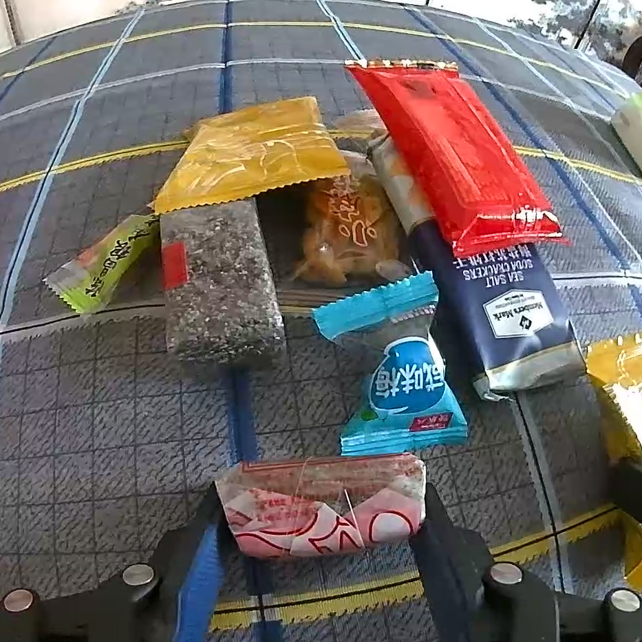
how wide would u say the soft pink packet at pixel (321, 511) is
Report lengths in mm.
Approximately 24 mm
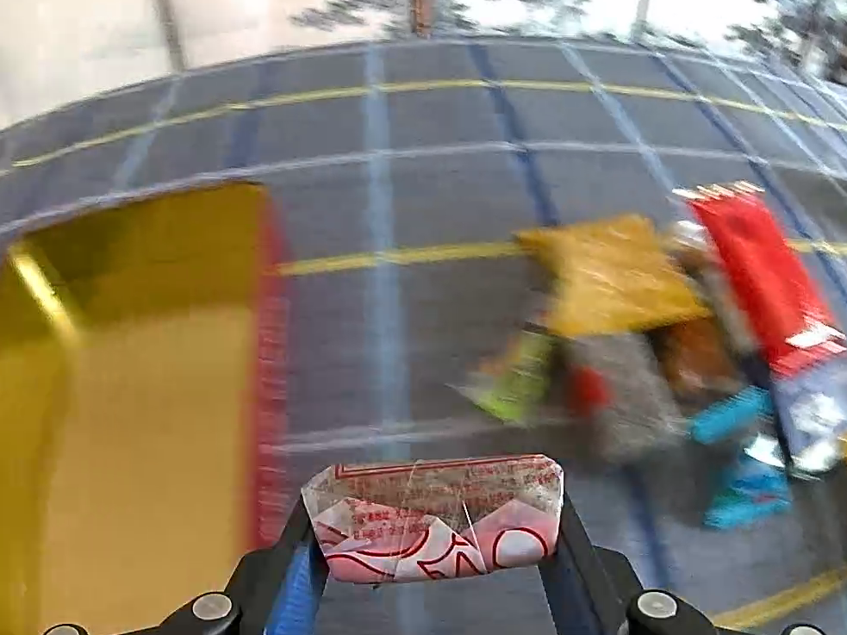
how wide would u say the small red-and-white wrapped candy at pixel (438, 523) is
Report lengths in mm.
Approximately 23 mm
